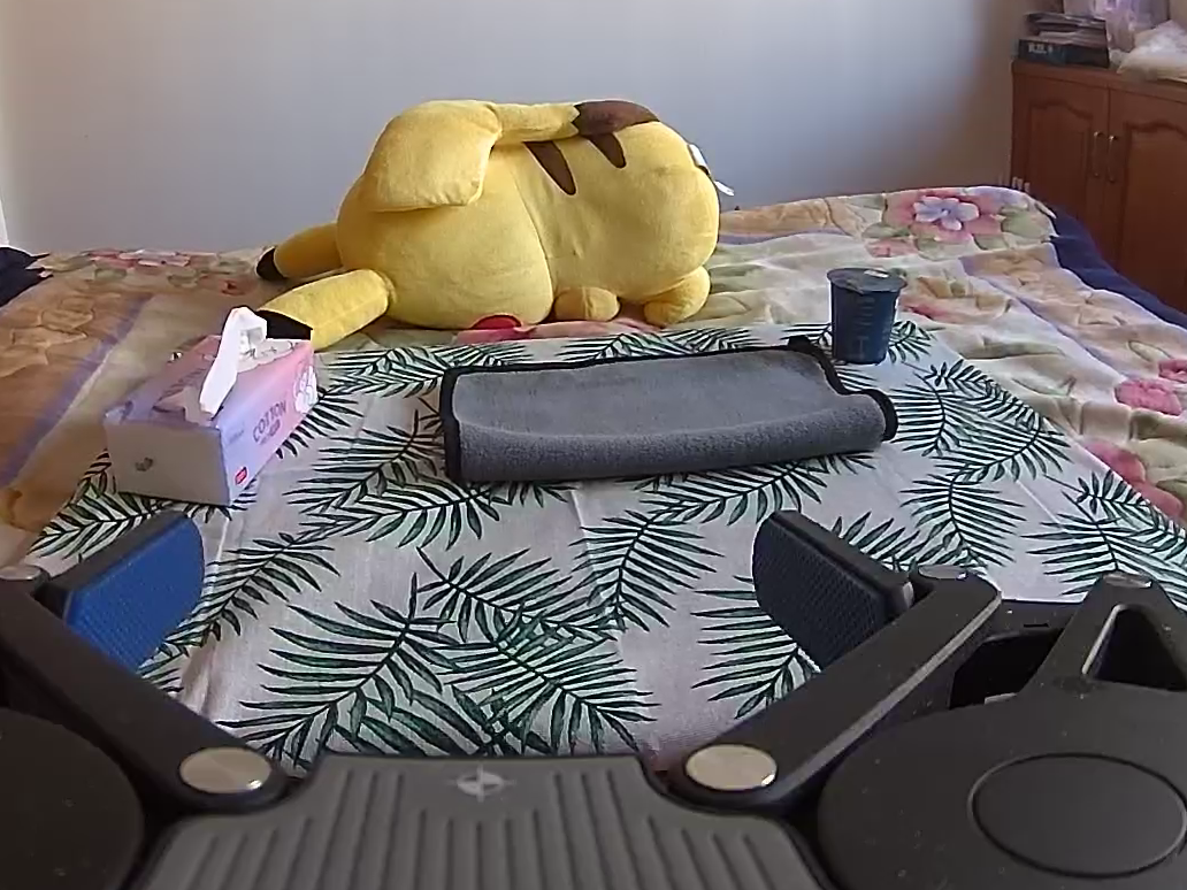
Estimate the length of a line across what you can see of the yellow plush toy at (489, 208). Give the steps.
Actual size: about 20.9 cm
Endpoints: (483, 101), (496, 316)
Size in pixels = sqrt((496 - 483)^2 + (316 - 101)^2) = 215 px
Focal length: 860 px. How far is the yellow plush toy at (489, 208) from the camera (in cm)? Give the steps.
Distance = focal length * actual size / size in pixels = 860 * 20.9 / 215 = 83.6 cm
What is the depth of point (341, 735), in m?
0.301
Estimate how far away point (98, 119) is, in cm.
173.5
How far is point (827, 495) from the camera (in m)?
0.457
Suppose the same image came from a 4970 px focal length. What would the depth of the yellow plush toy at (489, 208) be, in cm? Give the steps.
Distance = focal length * actual size / size in pixels = 4970 * 20.9 / 215 = 483.1 cm
